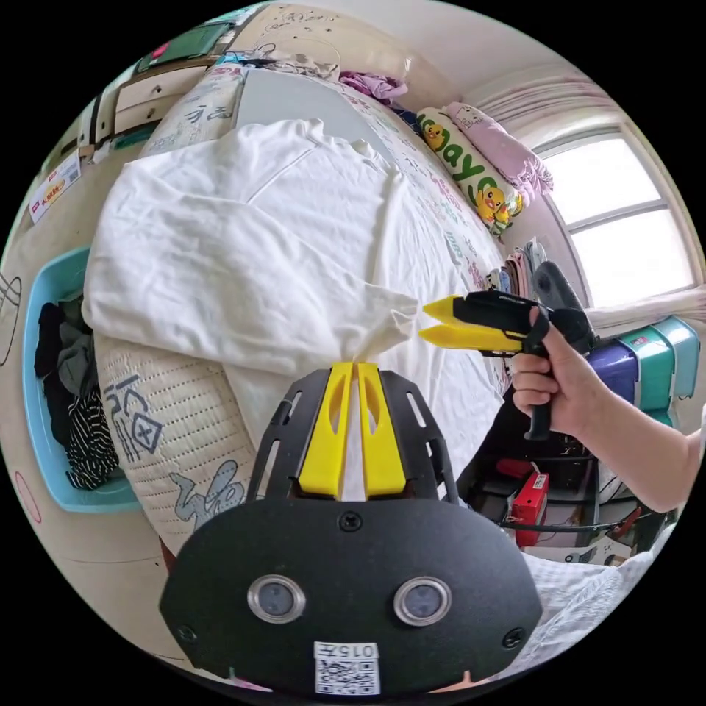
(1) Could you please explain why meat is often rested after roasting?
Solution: Resting lets the juices settle back through the meat, so less runs out when it is carved.
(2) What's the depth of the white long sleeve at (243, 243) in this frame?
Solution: 15.1cm
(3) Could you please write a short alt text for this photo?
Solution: Fisheye view of yellow-tipped grippers handling a garment laid out on a bed in a bedroom.
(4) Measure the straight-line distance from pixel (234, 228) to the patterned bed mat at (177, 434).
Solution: 18.5cm
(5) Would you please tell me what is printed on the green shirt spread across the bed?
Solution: The shirt spread across the bed is white rather than green, and no print is visible on it.
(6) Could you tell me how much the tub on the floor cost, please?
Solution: The photo doesn't show its price.
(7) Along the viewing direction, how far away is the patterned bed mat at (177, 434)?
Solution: 12.1cm
